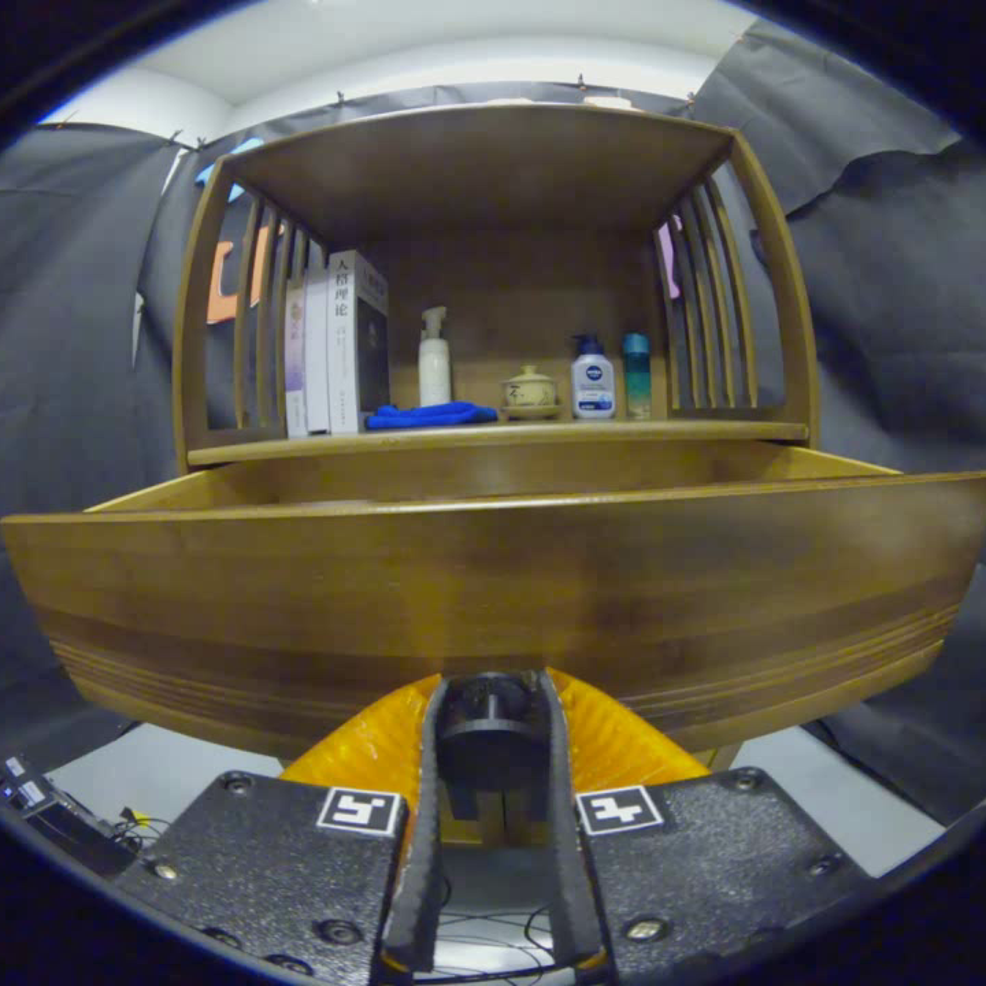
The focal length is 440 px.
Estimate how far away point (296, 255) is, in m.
0.486
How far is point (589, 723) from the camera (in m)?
0.106
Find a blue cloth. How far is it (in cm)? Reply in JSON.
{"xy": [460, 412], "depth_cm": 54.6}
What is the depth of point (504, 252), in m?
0.593
